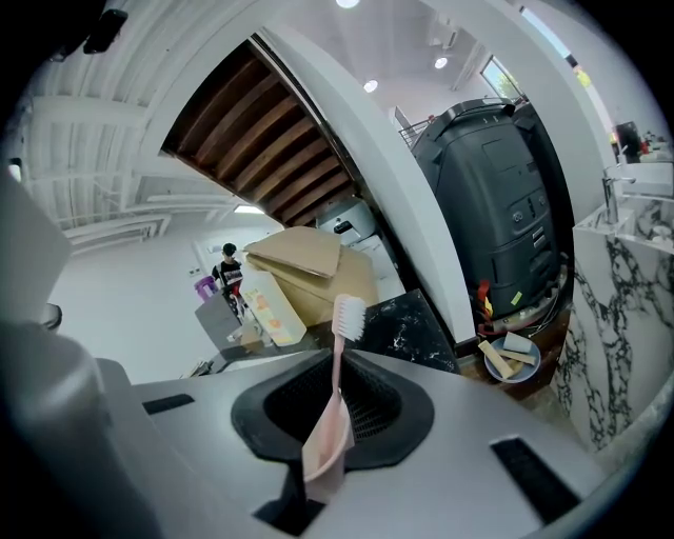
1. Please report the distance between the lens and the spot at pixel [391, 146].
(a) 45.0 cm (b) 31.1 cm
(a) 45.0 cm
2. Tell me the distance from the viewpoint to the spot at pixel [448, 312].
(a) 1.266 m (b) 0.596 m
(b) 0.596 m
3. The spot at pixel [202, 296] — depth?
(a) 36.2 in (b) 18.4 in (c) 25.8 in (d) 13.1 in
(a) 36.2 in
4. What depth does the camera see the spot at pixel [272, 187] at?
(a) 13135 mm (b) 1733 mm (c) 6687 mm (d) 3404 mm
(b) 1733 mm
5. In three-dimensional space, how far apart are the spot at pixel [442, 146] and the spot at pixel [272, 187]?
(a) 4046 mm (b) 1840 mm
(b) 1840 mm
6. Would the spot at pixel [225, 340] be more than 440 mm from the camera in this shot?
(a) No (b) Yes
(b) Yes
